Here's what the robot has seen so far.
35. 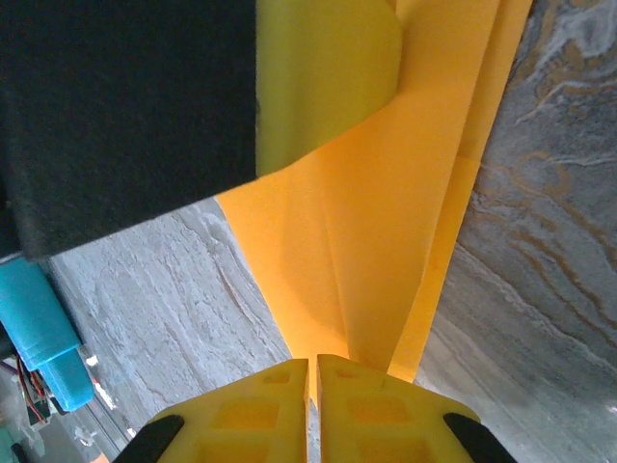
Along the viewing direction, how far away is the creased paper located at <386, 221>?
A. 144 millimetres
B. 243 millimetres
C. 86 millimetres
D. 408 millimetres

C. 86 millimetres

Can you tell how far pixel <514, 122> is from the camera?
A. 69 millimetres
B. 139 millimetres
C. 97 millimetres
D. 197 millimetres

A. 69 millimetres

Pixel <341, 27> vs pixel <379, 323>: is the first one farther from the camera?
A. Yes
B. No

B. No

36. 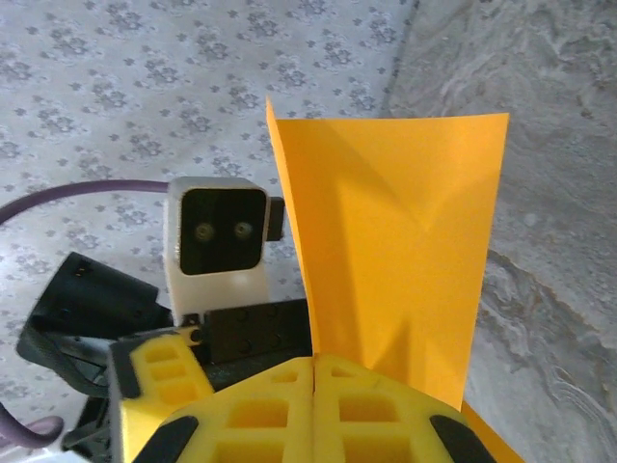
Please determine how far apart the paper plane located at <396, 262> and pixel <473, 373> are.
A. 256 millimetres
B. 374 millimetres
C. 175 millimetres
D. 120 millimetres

A. 256 millimetres

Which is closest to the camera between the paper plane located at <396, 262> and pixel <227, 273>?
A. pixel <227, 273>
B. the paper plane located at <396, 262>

B. the paper plane located at <396, 262>

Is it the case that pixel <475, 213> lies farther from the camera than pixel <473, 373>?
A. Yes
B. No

B. No

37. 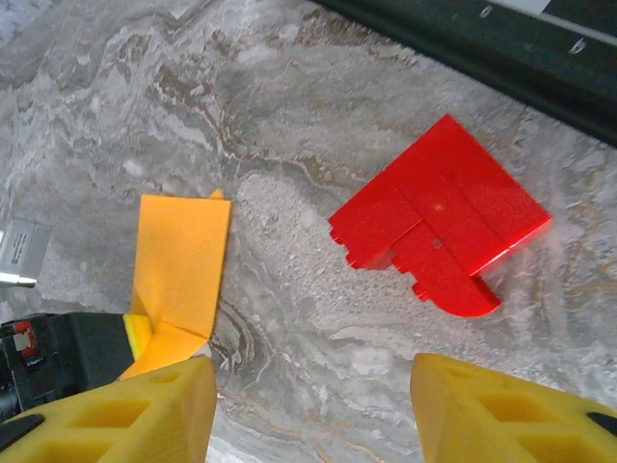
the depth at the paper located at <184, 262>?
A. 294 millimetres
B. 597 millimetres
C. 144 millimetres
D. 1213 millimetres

A. 294 millimetres

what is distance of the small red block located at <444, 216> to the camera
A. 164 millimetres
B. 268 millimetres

A. 164 millimetres

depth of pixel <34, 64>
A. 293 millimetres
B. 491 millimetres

B. 491 millimetres

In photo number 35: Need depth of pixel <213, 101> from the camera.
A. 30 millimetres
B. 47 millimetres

B. 47 millimetres

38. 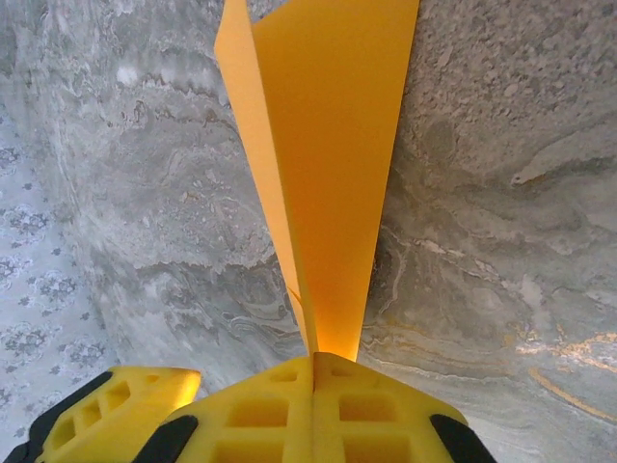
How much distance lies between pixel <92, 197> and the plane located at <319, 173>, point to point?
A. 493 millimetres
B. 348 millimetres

B. 348 millimetres

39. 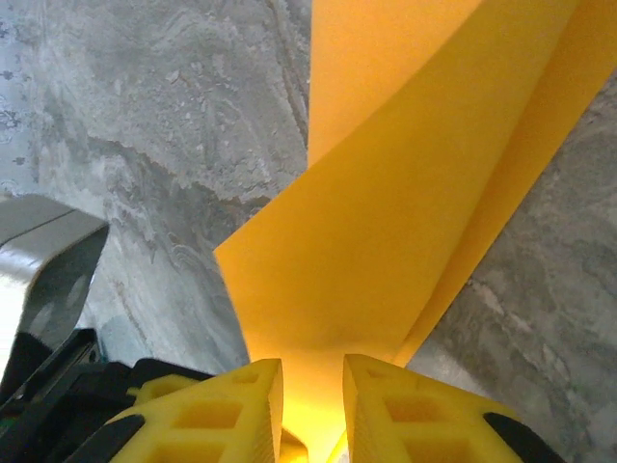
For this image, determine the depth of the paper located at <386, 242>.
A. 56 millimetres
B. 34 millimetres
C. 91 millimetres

C. 91 millimetres

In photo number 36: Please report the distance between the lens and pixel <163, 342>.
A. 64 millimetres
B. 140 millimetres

B. 140 millimetres

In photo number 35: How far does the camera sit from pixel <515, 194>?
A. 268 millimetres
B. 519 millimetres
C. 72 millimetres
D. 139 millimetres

C. 72 millimetres

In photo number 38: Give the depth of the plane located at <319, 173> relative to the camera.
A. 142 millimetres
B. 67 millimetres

A. 142 millimetres

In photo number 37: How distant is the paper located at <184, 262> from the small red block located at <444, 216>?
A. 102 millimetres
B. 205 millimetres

B. 205 millimetres

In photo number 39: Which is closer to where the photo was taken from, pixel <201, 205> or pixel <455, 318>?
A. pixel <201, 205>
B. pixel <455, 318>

B. pixel <455, 318>

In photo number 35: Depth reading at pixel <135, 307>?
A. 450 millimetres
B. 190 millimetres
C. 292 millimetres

B. 190 millimetres

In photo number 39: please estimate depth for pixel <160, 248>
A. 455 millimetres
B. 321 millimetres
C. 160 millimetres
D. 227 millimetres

D. 227 millimetres

